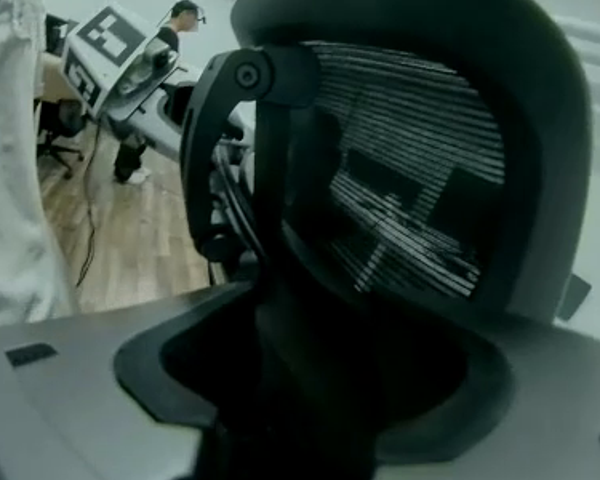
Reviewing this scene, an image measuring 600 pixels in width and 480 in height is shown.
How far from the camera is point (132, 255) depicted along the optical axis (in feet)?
4.20

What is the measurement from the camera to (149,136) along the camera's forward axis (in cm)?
19.1

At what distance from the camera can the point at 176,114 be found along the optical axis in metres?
0.22

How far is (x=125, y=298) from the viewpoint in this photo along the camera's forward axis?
42.06 inches

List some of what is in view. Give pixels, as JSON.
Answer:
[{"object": "backrest", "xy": [426, 183]}]

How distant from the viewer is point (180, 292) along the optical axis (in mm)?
1264

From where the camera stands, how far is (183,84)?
7.82 inches

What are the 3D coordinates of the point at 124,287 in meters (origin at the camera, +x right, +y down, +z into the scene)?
(-0.879, 0.283, 1.106)

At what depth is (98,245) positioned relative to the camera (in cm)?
119.4

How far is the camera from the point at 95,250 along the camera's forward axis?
1.16 metres

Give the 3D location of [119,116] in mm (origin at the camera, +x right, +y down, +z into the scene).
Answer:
(-171, -105, 173)
